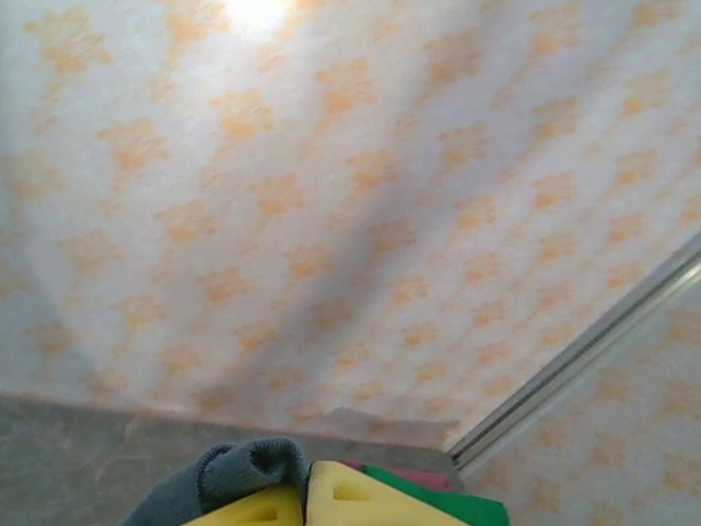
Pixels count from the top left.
I'm trying to figure out how much farther back point (525, 469) is than point (188, 172). Any idea (centimetres)? Return JSON.

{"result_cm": 42.1}

What's the distance between point (437, 42) and point (50, 399) (centimetres)? Return JSON.

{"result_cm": 55.9}

Not the pixel distance, the real one: how far is point (621, 252) from point (525, 469) (centimetres)? Return JSON.

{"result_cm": 38.3}

Need depth of point (493, 363) from the camera. [centimetres] Return JSON.

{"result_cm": 86.3}

How far away does point (621, 252) sit from the point where this was shot (centimetres)? Return JSON.

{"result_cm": 76.7}

How long would a straight line from point (35, 418) to point (493, 363) be (centimetres)? Return JSON.

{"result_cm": 61.9}

Depth estimate for point (437, 42), please. [centimetres] Return JSON.

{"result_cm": 49.5}

